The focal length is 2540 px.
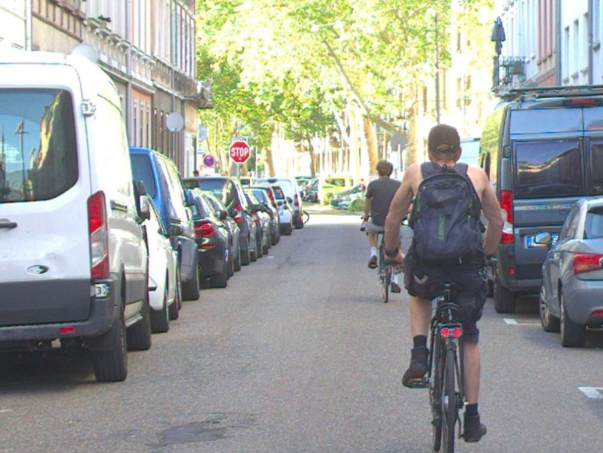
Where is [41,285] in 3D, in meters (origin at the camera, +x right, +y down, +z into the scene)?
(-1.89, 0.42, 18.54)

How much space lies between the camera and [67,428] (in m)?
15.9

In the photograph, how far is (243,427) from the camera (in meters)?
15.4

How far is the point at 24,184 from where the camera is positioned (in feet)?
61.1

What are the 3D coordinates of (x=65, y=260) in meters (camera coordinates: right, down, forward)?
(-1.71, 0.24, 18.54)

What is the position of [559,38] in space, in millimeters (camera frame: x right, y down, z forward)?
(7932, -5724, 77902)

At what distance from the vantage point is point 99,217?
1863cm

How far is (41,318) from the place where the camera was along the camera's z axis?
18604mm

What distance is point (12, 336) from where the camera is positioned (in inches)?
727

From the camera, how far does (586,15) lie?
2683 inches

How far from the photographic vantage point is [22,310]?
61.0 ft

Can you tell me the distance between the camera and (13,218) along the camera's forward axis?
18.6 meters
